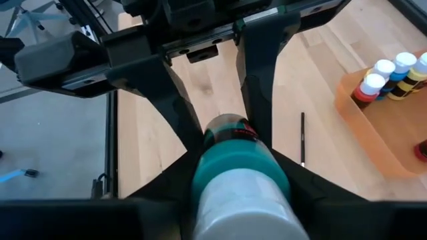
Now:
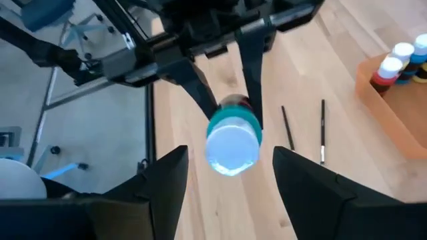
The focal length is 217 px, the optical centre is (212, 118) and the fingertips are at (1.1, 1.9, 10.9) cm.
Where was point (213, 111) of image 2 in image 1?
[198, 143]
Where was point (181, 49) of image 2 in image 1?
[150, 43]
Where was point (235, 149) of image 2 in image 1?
out of view
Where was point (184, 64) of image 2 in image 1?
[154, 66]
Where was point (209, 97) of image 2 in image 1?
[190, 118]
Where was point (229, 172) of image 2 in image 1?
out of view
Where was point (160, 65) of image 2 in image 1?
[114, 64]
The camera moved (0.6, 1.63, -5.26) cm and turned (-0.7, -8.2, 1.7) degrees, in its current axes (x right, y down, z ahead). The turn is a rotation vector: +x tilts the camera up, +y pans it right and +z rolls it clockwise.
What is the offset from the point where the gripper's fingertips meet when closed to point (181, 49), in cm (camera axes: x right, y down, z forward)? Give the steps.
Match in image 1: (150, 43)
Lens distortion: small
Corrected for the turn = (150, 43) rotated by (0.7, 8.2, -1.7) degrees = (180, 44)
Disparity in y = 44 - 49 = -5 px, too small to triangulate
Depth by eye ≈ 17.3 cm
Right of the camera = (x - centre x) × depth / focal length = (181 - 212) × 17.3 / 217 = -2.5 cm
Down from the camera = (y - centre y) × depth / focal length = (49 - 118) × 17.3 / 217 = -5.5 cm
Offset = (right, down, depth) - fingertips = (-2.5, -5.5, 17.3) - (1.1, 1.9, 10.9) = (-3.6, -7.4, 6.4) cm
Between the fingers? no
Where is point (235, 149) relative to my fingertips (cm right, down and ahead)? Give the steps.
Match in image 1: out of view, so can't triangulate
Depth by eye ≈ 10.6 cm
Right of the camera = (x - centre x) × depth / focal length = (235 - 212) × 10.6 / 217 = 1.1 cm
Down from the camera = (y - centre y) × depth / focal length = (149 - 118) × 10.6 / 217 = 1.5 cm
Offset = (right, down, depth) - fingertips = (1.1, 1.5, 10.6) - (1.1, 1.9, 10.9) = (0.0, -0.4, -0.3) cm
Between the fingers? yes
